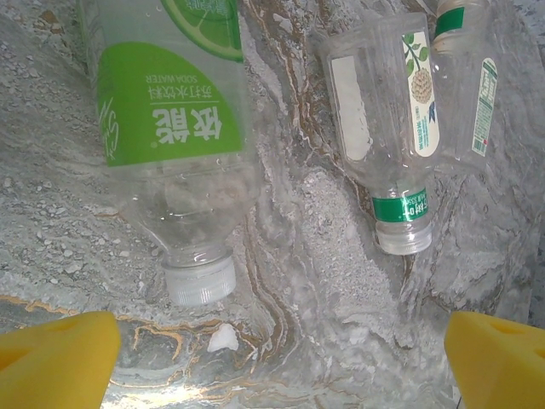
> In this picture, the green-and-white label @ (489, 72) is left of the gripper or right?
right
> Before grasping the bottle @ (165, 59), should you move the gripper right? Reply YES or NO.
NO
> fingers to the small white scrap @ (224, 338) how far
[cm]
12.6
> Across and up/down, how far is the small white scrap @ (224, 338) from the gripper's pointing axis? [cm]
left 3.4, down 9.1
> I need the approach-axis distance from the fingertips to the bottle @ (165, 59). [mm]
58
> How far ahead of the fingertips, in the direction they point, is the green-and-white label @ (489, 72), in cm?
21.9
